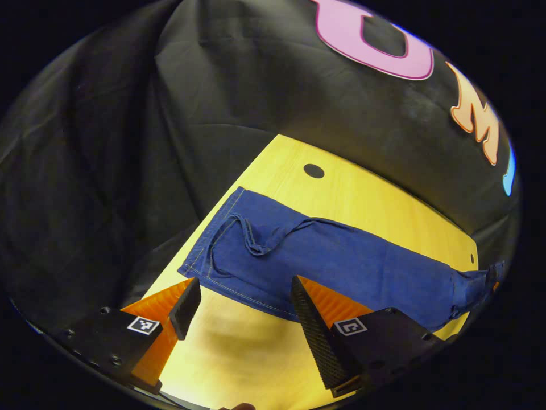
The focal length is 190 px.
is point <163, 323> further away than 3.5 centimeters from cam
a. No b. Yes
b.
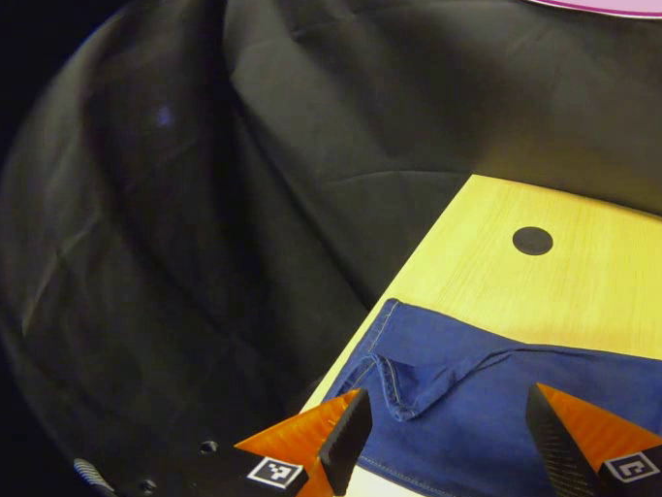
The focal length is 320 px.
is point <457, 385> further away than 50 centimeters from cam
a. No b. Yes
a.
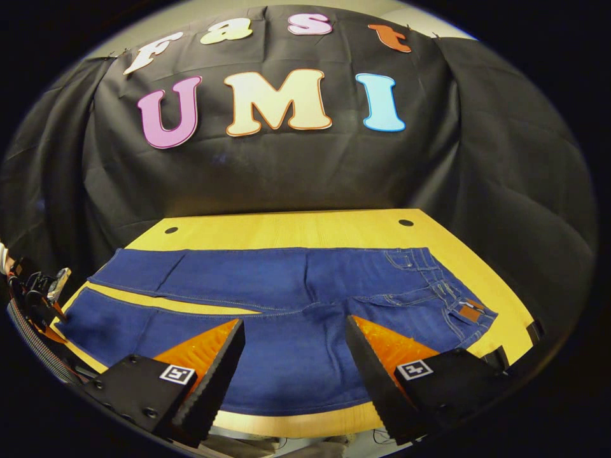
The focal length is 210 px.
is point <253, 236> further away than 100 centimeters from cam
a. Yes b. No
b.
